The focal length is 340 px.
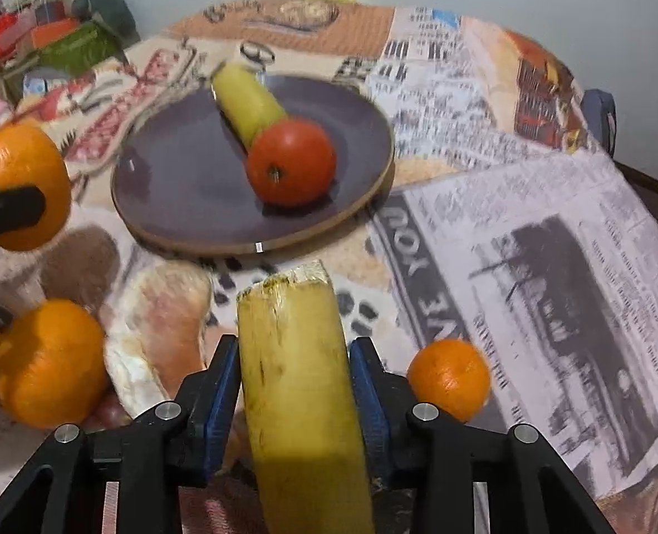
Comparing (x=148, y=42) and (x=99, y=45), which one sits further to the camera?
(x=99, y=45)

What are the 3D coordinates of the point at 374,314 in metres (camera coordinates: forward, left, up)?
(0.168, -0.023, -0.023)

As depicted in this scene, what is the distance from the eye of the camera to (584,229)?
0.653ft

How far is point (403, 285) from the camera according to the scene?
0.584 feet

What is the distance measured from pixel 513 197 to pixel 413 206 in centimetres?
7.8

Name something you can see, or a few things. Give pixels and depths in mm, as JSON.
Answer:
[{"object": "red tomato", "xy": [292, 162], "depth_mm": 166}, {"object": "purple plate", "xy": [191, 172], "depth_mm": 216}]

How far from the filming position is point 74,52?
919mm

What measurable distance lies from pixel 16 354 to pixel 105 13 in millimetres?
1615

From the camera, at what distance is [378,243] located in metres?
0.189

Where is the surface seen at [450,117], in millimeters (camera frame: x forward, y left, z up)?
(280, -113, 134)

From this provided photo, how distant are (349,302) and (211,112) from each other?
0.646 ft

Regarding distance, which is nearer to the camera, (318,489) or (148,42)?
(318,489)

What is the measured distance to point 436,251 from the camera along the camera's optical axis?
0.191 meters

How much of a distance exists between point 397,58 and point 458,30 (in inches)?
5.42

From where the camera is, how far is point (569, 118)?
0.312 m

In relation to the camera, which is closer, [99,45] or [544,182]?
[544,182]

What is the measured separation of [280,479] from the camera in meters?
0.082

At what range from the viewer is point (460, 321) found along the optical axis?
16.7 cm
